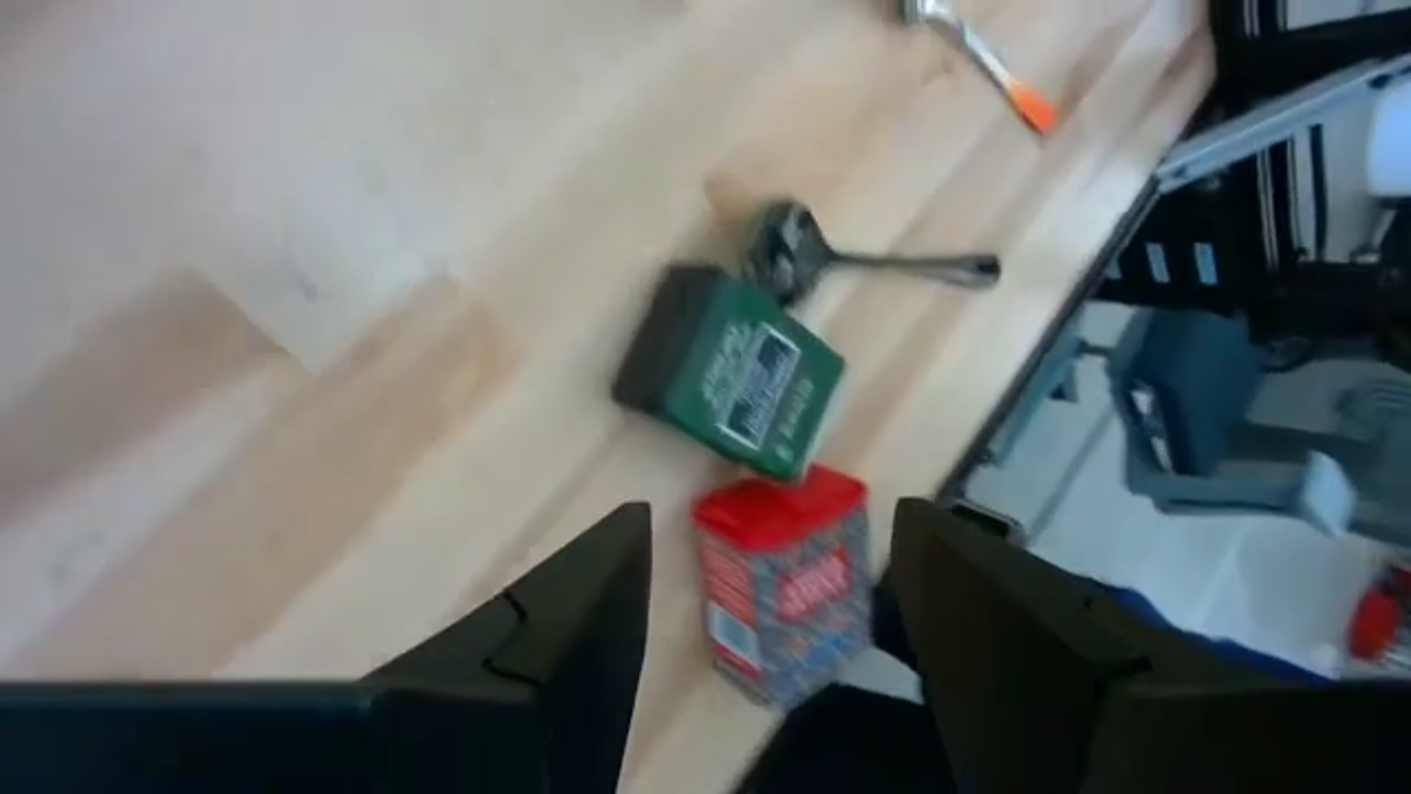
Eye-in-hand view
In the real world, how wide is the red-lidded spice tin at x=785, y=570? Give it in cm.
7.1 cm
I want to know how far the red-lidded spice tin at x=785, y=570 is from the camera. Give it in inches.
10.9 in
